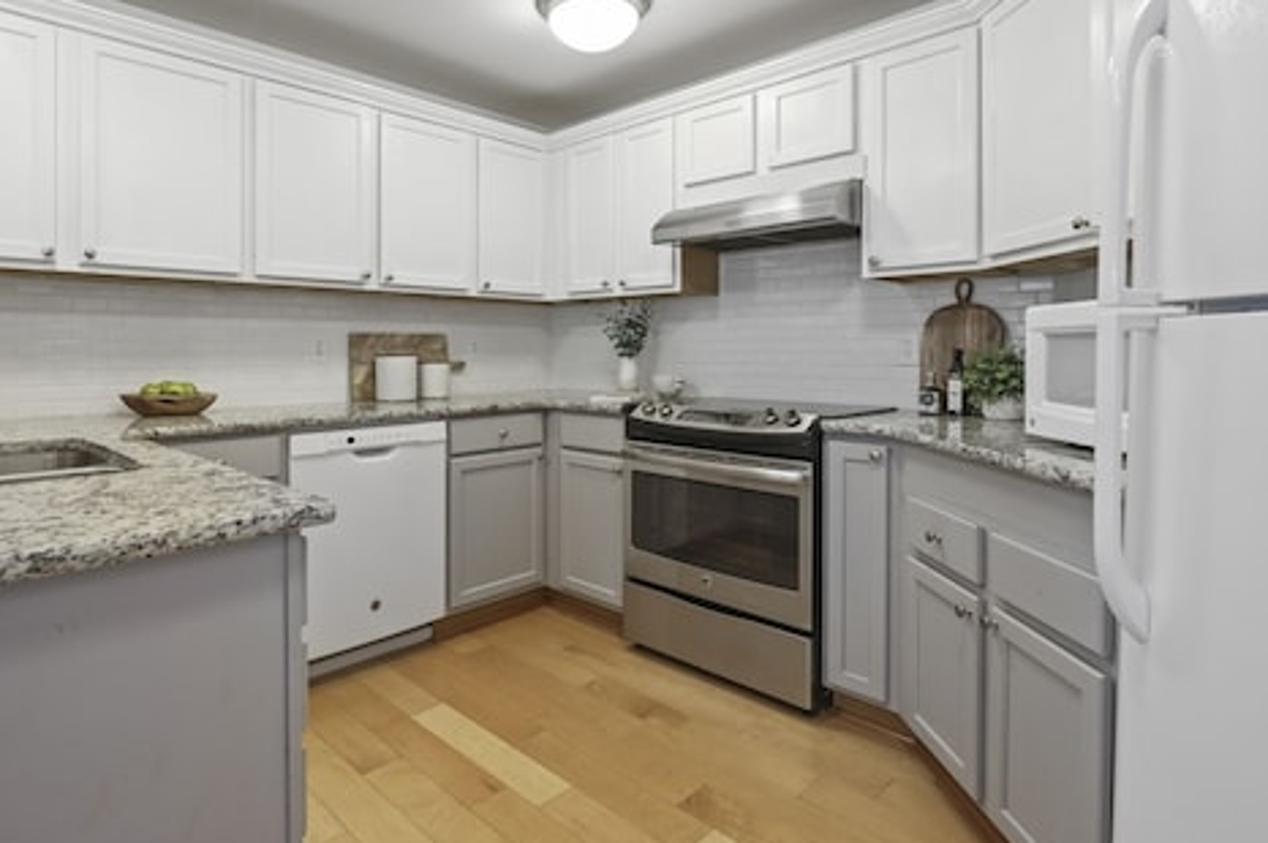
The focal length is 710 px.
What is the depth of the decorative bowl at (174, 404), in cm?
257.8
